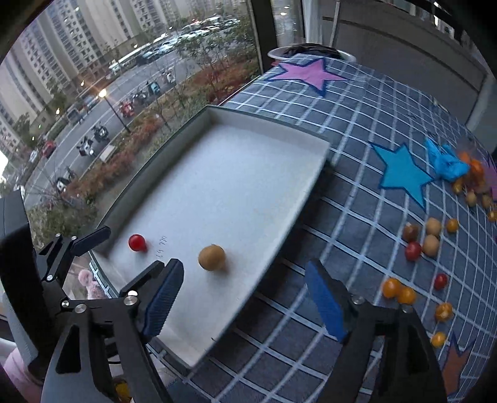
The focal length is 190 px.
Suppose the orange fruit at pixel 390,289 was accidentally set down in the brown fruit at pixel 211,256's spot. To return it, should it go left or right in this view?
Right
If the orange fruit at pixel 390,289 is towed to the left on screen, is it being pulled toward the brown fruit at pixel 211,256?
Yes
